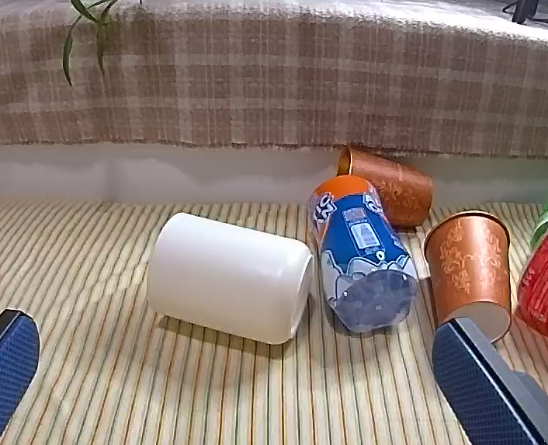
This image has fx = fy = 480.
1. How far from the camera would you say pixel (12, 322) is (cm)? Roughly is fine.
9cm
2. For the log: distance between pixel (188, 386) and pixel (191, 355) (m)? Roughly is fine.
0.03m
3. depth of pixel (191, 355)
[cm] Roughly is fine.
31cm
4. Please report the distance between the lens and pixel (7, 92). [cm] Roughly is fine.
39cm
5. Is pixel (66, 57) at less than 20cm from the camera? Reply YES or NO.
NO
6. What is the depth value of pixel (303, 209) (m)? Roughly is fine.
0.47m
